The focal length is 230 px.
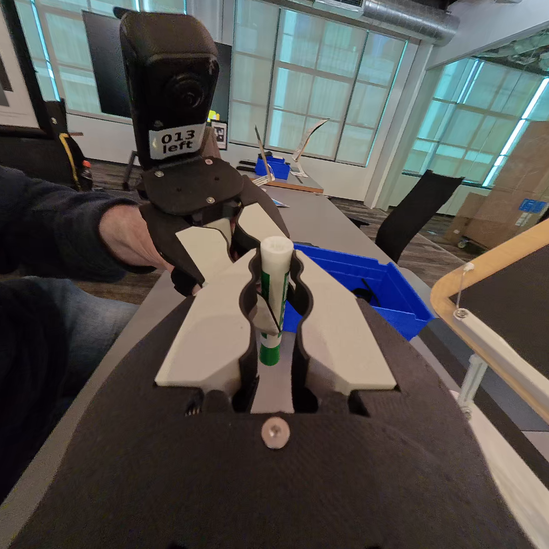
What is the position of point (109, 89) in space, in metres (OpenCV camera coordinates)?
(-2.080, -2.344, 2.912)

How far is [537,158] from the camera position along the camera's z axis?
8.703 ft

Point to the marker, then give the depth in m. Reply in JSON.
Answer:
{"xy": [274, 276], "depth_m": 0.132}

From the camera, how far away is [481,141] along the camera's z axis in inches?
186.20

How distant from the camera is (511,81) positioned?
4.225 m

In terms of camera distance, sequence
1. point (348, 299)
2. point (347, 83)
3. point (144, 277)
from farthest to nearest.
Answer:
point (347, 83)
point (144, 277)
point (348, 299)

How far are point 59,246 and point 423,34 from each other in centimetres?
544.3

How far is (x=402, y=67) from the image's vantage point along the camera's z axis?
4.189 m

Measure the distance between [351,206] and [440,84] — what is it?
99.85 inches

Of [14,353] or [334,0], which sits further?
[334,0]

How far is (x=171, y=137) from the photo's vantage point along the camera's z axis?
0.153 m

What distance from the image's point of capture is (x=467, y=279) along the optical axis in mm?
301

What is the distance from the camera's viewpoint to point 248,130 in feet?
14.955

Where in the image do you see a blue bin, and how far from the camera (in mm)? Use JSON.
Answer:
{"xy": [386, 285], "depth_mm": 551}

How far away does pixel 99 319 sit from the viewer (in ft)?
1.363

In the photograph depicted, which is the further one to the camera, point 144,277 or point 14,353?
point 144,277

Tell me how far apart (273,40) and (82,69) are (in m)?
3.243

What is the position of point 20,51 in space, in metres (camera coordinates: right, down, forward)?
(-0.554, -0.486, 0.502)

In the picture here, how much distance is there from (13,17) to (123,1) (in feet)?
16.844
